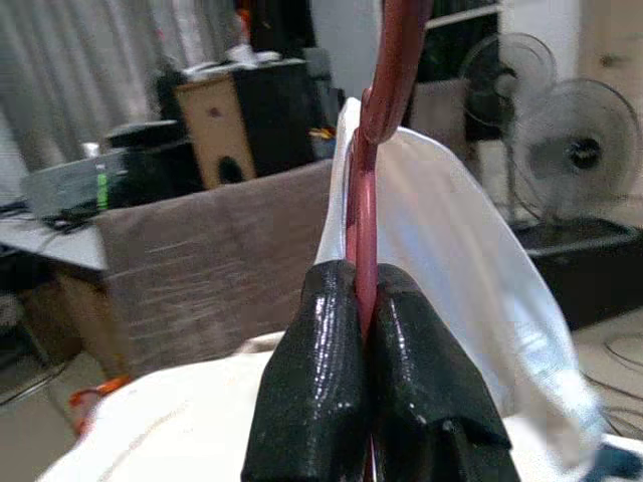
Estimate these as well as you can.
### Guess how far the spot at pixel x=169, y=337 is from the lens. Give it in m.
Around 0.540 m.

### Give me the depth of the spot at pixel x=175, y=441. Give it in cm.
Around 25.5 cm.

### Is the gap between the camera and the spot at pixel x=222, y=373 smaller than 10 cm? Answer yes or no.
No.

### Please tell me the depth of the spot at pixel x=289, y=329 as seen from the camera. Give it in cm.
Around 7.2 cm.

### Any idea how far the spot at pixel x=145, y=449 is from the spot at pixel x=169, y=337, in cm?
Around 30.2 cm.

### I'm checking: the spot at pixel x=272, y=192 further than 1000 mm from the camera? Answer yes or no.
No.

